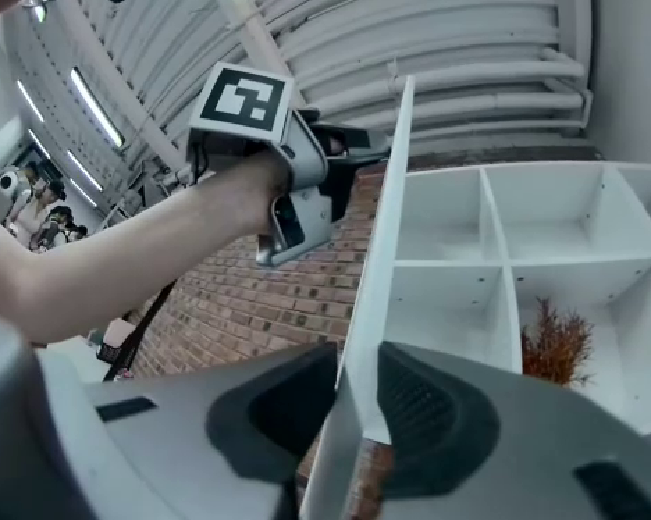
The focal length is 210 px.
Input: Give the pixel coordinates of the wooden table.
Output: I can't answer that: there isn't a wooden table in the photo.
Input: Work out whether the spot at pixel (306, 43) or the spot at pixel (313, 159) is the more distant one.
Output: The spot at pixel (306, 43).
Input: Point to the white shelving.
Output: (508, 227)
